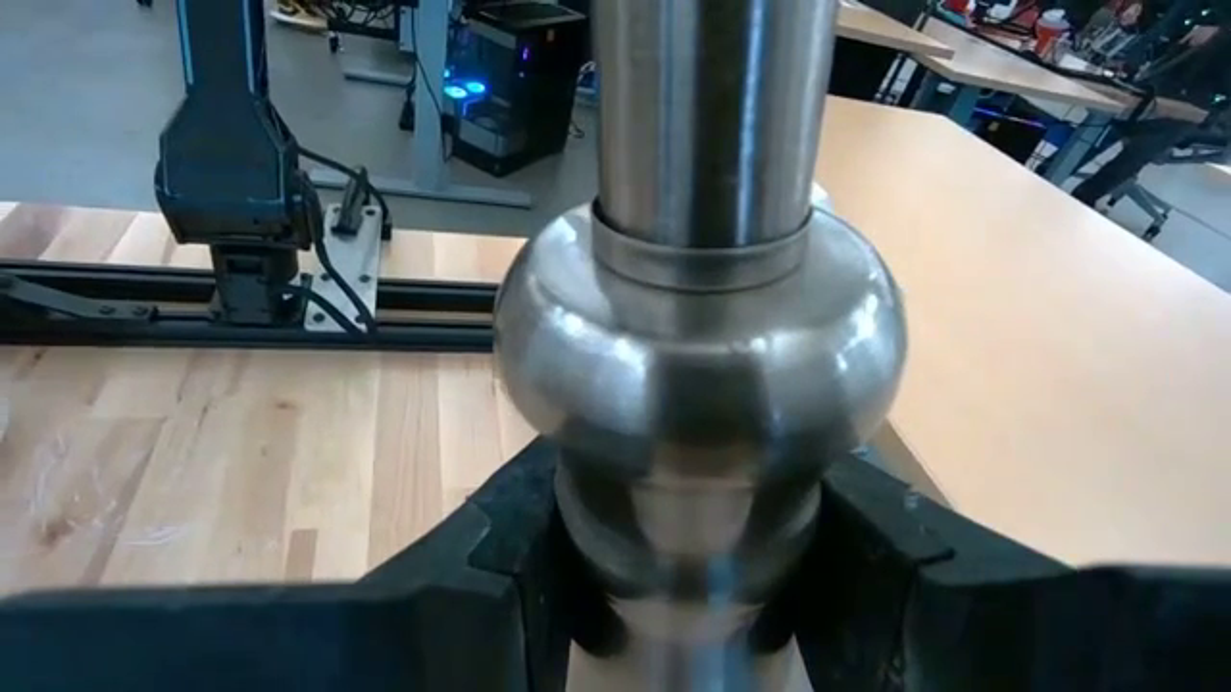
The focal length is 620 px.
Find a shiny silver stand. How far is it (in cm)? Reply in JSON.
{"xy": [704, 346], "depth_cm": 5.8}
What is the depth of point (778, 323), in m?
0.06
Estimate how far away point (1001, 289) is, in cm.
67.3
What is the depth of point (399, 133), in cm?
238.2
